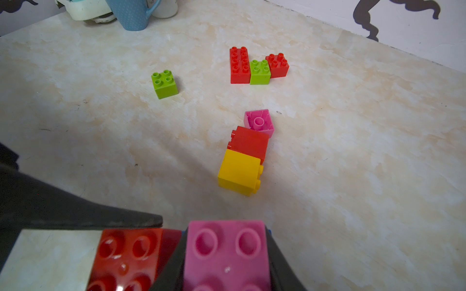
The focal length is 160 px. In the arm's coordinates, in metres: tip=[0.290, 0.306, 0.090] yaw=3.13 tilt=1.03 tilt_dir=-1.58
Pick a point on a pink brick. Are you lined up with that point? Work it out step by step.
Pink brick: at (227, 254)
Spot straight below the gripper: (227, 233)
Offset right in the picture ≈ -0.001 m
Offset up in the picture ≈ -0.009 m
Picture right, in the arm's axes = (cos(yaw), sin(yaw)) = (cos(3.13), sin(3.13)) = (-1.000, 0.012)
Picture up, in the arm's axes = (-sin(yaw), cos(yaw)) = (-0.012, -1.000)
Move = offset right × picture right + offset up × picture up = -0.001 × (-1.000, 0.012) + (-0.009) × (-0.012, -1.000) = (0.001, 0.009) m
New position = tip + move = (0.290, 0.306) + (0.001, 0.009) = (0.291, 0.315) m
Length of the move = √(0.001² + 0.009²) = 0.009 m
Lined up (within 0.02 m)? 0.009 < 0.02, so yes
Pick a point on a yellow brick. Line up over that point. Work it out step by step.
Yellow brick: at (238, 171)
Spot straight below the gripper: (227, 233)
Offset right in the picture ≈ 0.010 m
Offset up in the picture ≈ 0.057 m
Picture right, in the arm's axes = (cos(yaw), sin(yaw)) = (cos(3.13), sin(3.13)) = (-1.000, 0.012)
Picture up, in the arm's axes = (-sin(yaw), cos(yaw)) = (-0.012, -1.000)
Move = offset right × picture right + offset up × picture up = 0.010 × (-1.000, 0.012) + 0.057 × (-0.012, -1.000) = (-0.011, -0.057) m
New position = tip + move = (0.290, 0.306) + (-0.011, -0.057) = (0.279, 0.249) m
Length of the move = √((-0.011)² + (-0.057)²) = 0.058 m
Lined up to begin with (within 0.02 m)? 0.058 ≥ 0.02, so no
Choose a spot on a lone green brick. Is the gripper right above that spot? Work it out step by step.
Lone green brick: at (164, 84)
Spot straight below the gripper: (227, 233)
Offset right in the picture ≈ -0.096 m
Offset up in the picture ≈ 0.187 m
Picture right, in the arm's axes = (cos(yaw), sin(yaw)) = (cos(3.13), sin(3.13)) = (-1.000, 0.012)
Picture up, in the arm's axes = (-sin(yaw), cos(yaw)) = (-0.012, -1.000)
Move = offset right × picture right + offset up × picture up = -0.096 × (-1.000, 0.012) + 0.187 × (-0.012, -1.000) = (0.094, -0.188) m
New position = tip + move = (0.290, 0.306) + (0.094, -0.188) = (0.384, 0.118) m
Length of the move = √(0.094² + (-0.188)²) = 0.210 m
Lined up (within 0.02 m)? 0.210 ≥ 0.02, so no
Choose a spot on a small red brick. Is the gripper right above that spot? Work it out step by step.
Small red brick: at (277, 66)
Spot straight below the gripper: (227, 233)
Offset right in the picture ≈ 0.079 m
Offset up in the picture ≈ 0.234 m
Picture right, in the arm's axes = (cos(yaw), sin(yaw)) = (cos(3.13), sin(3.13)) = (-1.000, 0.012)
Picture up, in the arm's axes = (-sin(yaw), cos(yaw)) = (-0.012, -1.000)
Move = offset right × picture right + offset up × picture up = 0.079 × (-1.000, 0.012) + 0.234 × (-0.012, -1.000) = (-0.082, -0.233) m
New position = tip + move = (0.290, 0.306) + (-0.082, -0.233) = (0.208, 0.073) m
Length of the move = √((-0.082)² + (-0.233)²) = 0.247 m
Lined up (within 0.02 m)? 0.247 ≥ 0.02, so no
